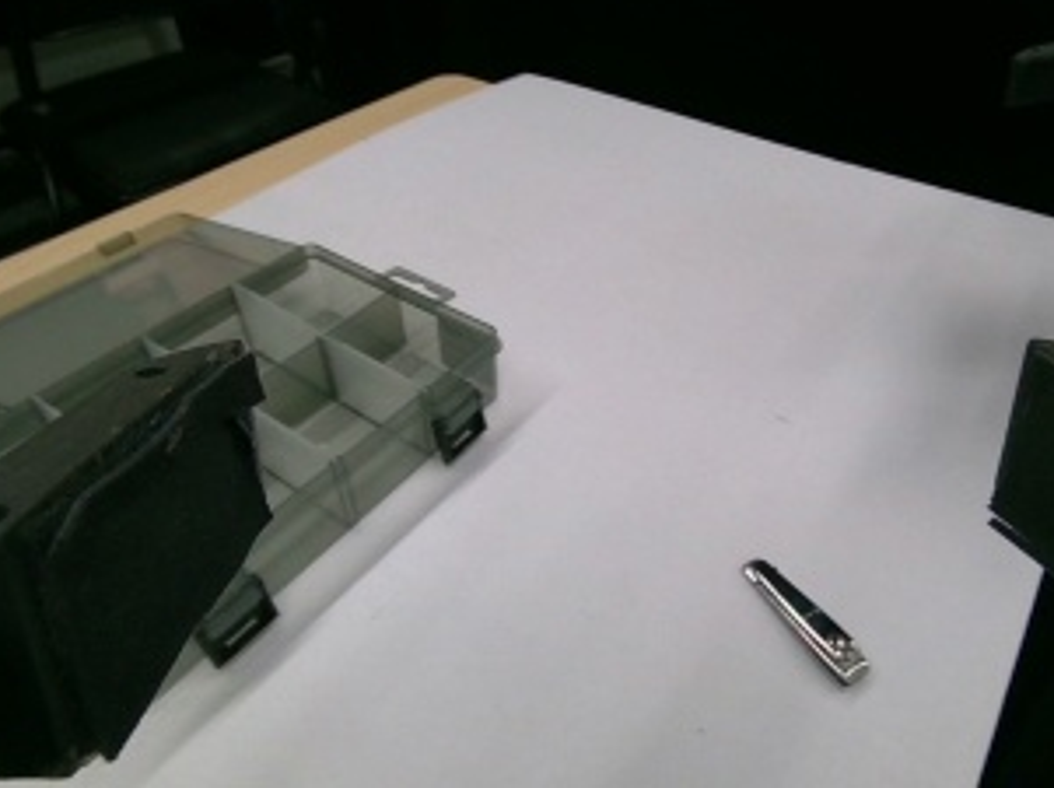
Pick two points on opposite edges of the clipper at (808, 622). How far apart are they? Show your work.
Actual size ~ 5.5 cm
Opposite edges: (747, 562), (859, 673)
Size in the image = sqrt((859 - 747)**2 + (673 - 562)**2) = 158 px
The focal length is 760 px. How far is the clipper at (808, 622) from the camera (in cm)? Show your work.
Depth = focal length * actual size / size in the image = 760 * 5.5 / 158 = 26.5 cm
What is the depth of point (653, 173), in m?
0.555
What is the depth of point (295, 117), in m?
1.163
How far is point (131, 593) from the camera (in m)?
0.068
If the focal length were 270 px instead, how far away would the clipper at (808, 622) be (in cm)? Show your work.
Depth = focal length * actual size / size in the image = 270 * 5.5 / 158 = 9.4 cm
